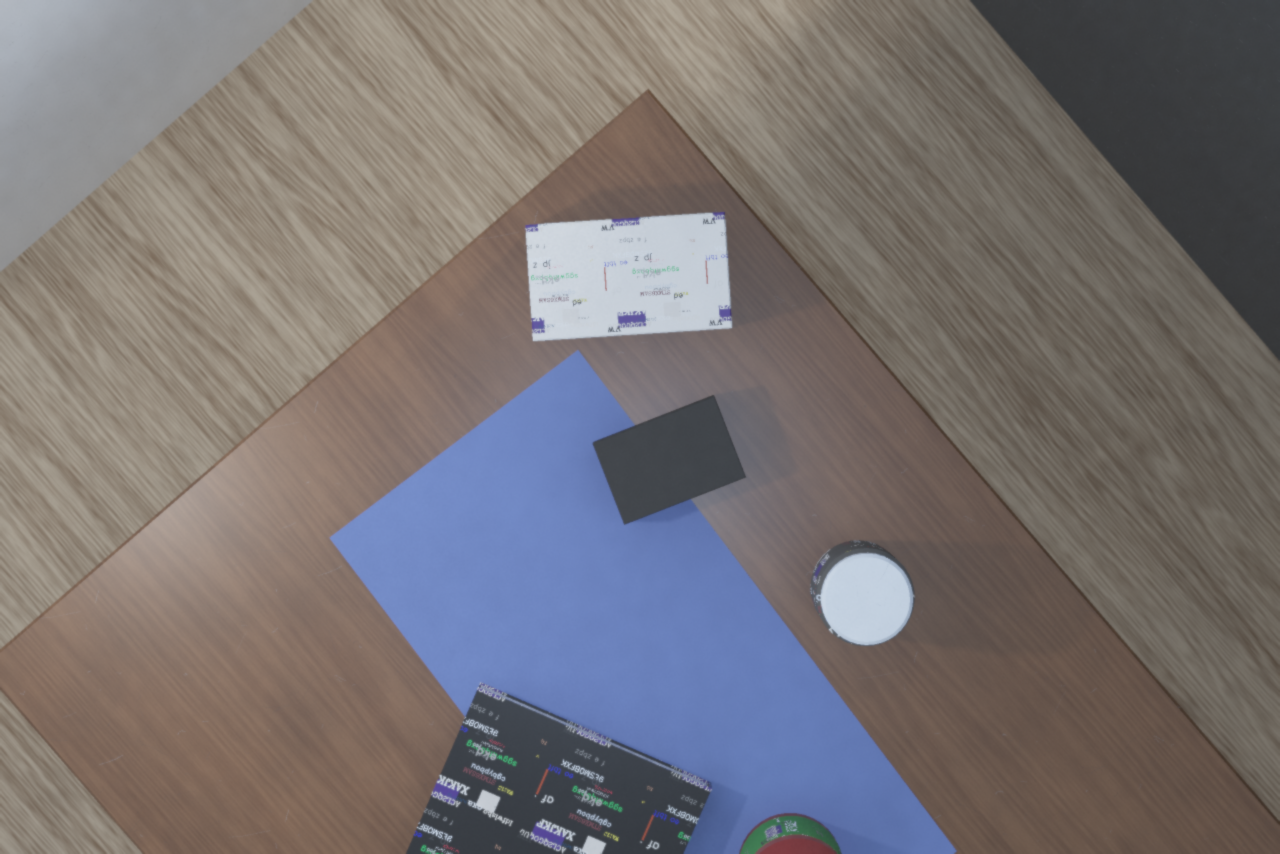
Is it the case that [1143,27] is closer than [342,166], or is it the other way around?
[1143,27]

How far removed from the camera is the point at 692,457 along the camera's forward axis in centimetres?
223.7

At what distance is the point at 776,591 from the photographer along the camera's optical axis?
2.28 meters

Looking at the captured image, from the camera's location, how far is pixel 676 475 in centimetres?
223.7

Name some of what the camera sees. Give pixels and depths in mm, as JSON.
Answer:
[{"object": "box", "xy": [628, 276], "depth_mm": 2203}]

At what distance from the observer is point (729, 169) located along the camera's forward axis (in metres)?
3.09

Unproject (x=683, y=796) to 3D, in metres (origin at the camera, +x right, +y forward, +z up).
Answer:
(0.028, 2.252, -0.235)

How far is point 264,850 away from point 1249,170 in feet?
2.79

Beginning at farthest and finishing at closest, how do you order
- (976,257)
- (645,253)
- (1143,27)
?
(976,257)
(1143,27)
(645,253)

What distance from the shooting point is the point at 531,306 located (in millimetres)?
2204

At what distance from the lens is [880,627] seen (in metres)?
2.17

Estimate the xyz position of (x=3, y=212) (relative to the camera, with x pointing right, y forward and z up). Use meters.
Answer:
(-0.510, 2.842, 0.172)

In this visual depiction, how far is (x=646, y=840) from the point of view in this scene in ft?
7.39

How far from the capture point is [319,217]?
10.155ft

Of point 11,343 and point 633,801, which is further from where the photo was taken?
point 11,343

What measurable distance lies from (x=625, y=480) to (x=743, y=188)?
89.5 cm

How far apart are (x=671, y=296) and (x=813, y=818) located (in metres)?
0.35

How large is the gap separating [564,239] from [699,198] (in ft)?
0.38
